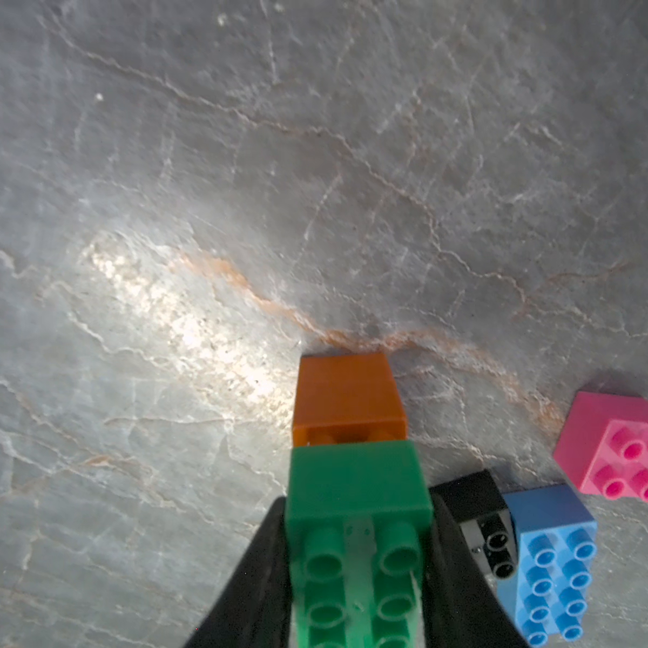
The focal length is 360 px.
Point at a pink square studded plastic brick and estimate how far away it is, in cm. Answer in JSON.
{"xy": [617, 449], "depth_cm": 13.0}
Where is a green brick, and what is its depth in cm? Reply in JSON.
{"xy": [358, 509], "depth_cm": 7.0}
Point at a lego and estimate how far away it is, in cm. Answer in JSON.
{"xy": [541, 595], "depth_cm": 15.1}
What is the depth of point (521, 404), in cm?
14.6
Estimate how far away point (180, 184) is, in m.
0.11
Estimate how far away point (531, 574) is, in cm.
15.1
